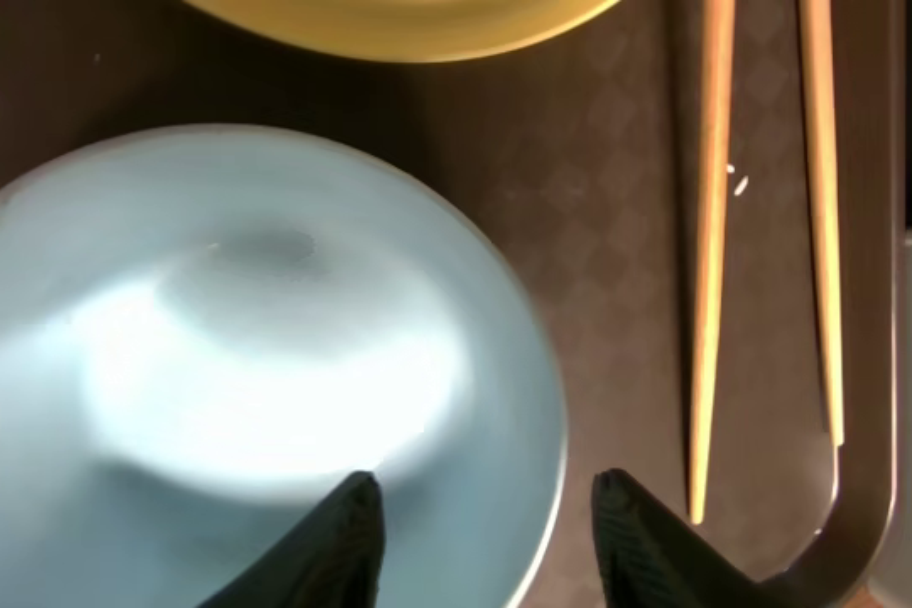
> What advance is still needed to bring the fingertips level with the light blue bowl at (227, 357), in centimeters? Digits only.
4.4
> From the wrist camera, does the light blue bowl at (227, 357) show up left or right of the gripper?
left
